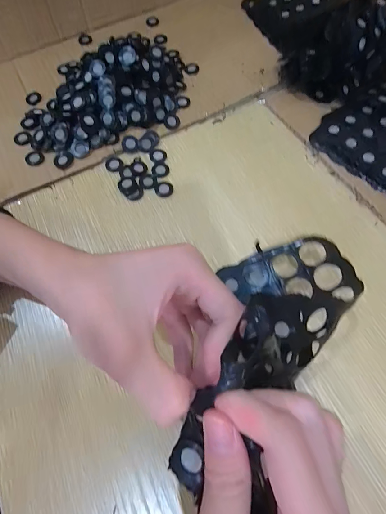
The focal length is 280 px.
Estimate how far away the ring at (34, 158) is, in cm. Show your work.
Endpoints: (24, 159), (44, 159)
Real size ≈ 2.1 cm
Apparent size = 44 − 24 = 20 px
Distance = focal length × real size ÷ apparent size = 280 × 2.1 ÷ 20 = 29.4 cm
